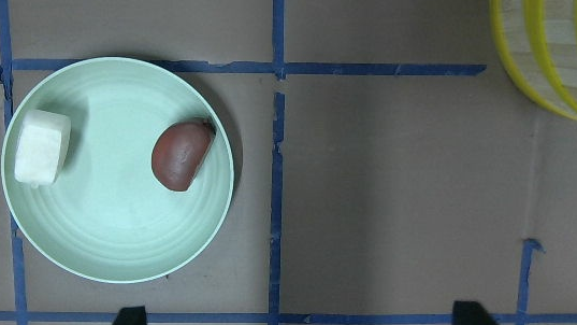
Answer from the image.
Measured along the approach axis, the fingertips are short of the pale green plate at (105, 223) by 29.2 cm.
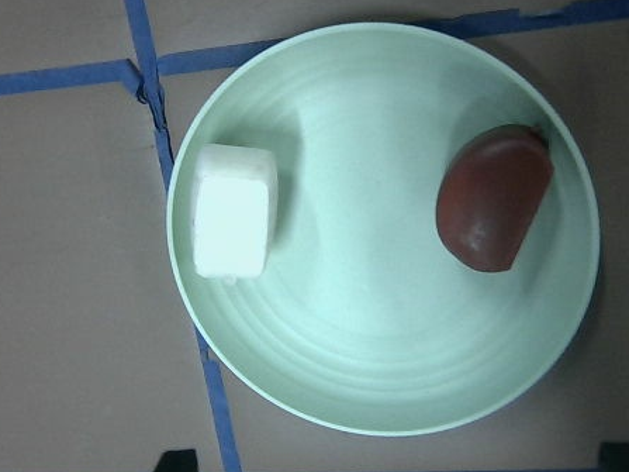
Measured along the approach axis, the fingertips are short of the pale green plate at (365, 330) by 17.6 cm.
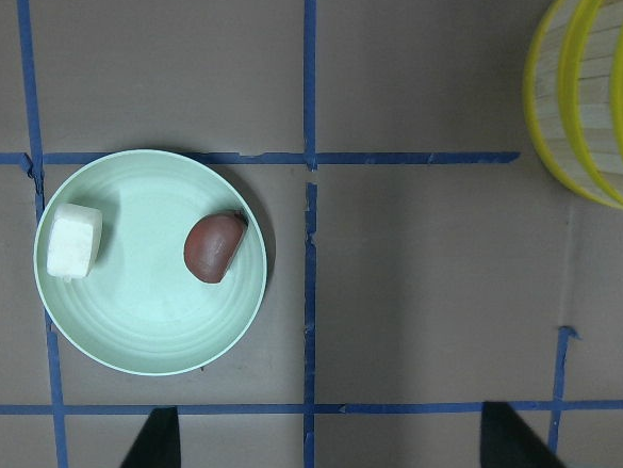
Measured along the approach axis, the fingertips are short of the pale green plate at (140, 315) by 28.9 cm.
